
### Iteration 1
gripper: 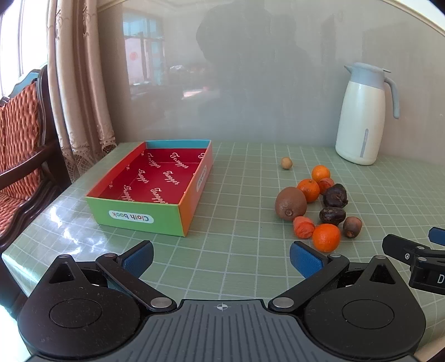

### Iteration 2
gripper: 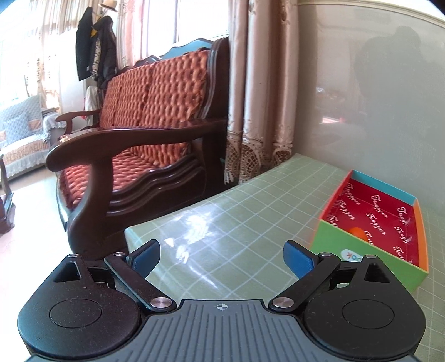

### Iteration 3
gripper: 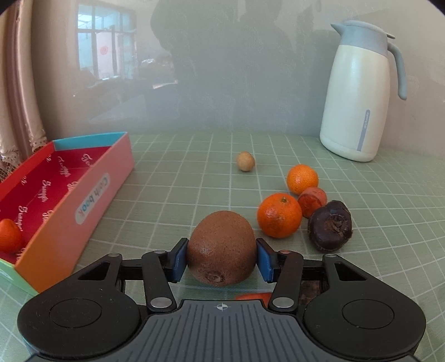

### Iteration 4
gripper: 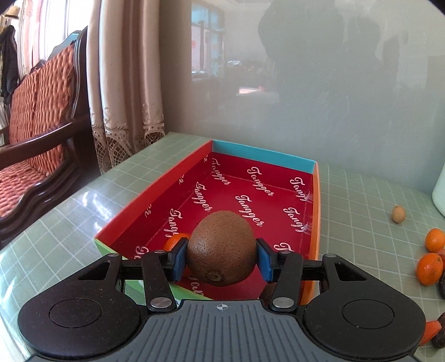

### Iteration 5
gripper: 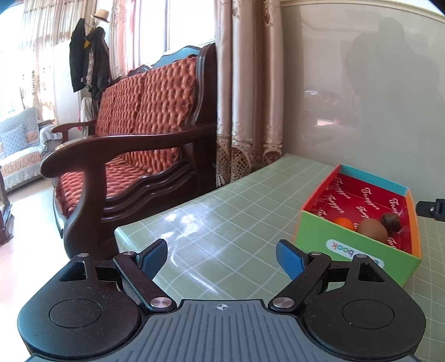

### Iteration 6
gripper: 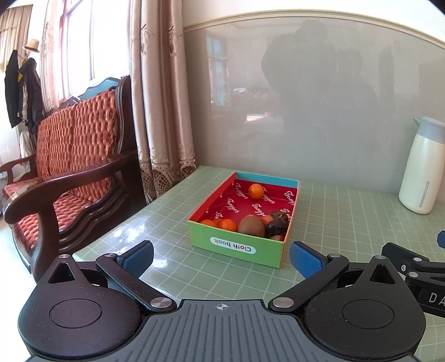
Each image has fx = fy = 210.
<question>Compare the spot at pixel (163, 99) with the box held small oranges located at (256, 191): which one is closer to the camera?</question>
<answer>the box held small oranges located at (256, 191)</answer>
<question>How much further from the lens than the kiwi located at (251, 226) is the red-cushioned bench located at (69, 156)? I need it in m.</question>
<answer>0.607 meters</answer>
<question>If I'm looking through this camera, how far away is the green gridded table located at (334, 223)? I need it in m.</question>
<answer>0.409 meters</answer>
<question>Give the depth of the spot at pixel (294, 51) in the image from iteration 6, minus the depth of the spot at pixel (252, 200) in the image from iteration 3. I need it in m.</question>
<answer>0.252 meters</answer>
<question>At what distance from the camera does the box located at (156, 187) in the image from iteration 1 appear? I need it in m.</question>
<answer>0.397 meters</answer>
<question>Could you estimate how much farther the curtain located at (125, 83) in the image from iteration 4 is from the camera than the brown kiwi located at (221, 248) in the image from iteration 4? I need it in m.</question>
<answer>0.322 meters</answer>
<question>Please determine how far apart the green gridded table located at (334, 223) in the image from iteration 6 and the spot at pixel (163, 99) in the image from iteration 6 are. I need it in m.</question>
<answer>0.632 meters</answer>
